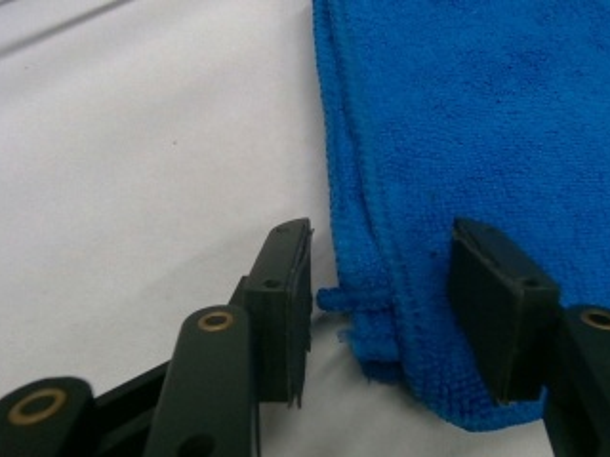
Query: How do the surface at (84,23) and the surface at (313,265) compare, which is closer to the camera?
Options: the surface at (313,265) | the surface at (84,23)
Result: the surface at (313,265)
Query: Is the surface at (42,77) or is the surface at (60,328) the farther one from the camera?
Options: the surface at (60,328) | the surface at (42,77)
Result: the surface at (42,77)
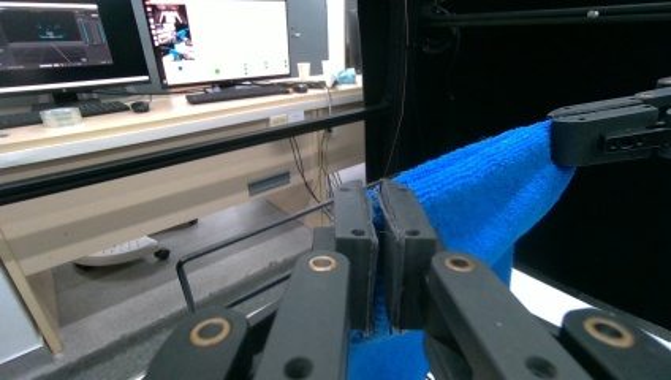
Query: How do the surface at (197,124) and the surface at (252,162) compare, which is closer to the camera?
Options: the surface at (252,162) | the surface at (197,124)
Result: the surface at (197,124)
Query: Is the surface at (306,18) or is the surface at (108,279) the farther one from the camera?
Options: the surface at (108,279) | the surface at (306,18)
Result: the surface at (306,18)
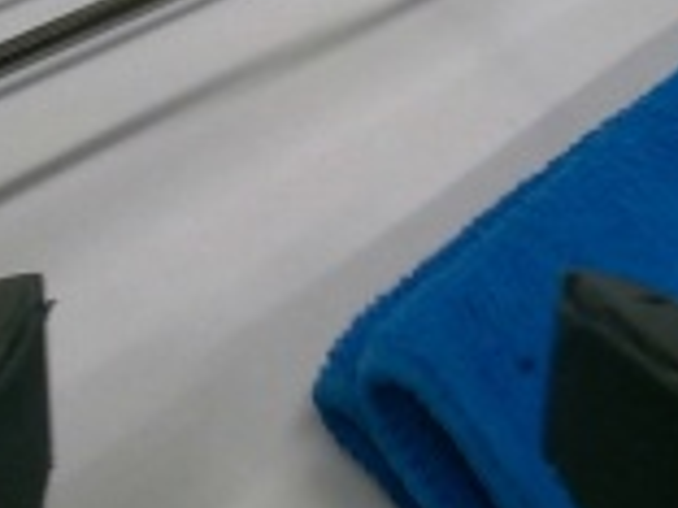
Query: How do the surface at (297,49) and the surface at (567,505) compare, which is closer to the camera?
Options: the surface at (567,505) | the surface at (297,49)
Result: the surface at (567,505)
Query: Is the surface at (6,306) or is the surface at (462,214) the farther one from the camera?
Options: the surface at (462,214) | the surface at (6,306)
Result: the surface at (462,214)
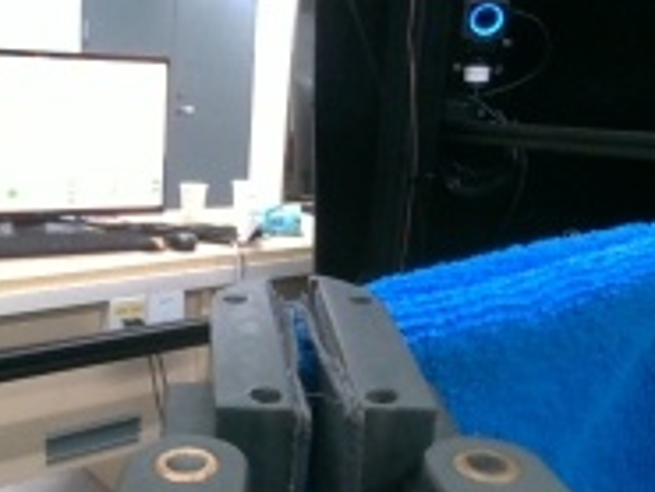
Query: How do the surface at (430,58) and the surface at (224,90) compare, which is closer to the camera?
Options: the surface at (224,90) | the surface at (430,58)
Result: the surface at (430,58)
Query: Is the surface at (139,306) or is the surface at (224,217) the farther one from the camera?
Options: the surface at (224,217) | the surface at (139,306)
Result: the surface at (224,217)
